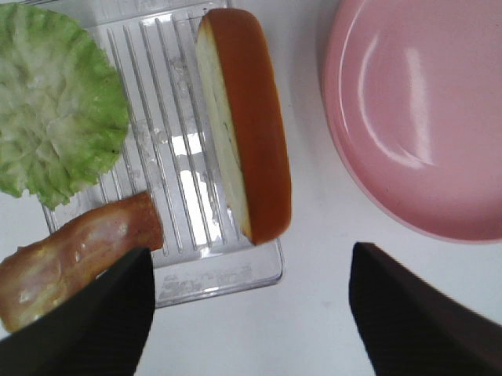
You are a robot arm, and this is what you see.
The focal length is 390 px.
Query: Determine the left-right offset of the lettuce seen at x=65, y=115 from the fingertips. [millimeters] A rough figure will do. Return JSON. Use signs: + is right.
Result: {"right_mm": -114}
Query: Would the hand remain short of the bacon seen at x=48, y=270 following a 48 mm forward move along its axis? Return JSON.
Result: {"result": true}
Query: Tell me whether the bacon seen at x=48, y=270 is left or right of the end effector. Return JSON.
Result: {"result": "left"}
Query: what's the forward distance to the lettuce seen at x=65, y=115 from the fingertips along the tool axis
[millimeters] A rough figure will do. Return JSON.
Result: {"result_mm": 142}
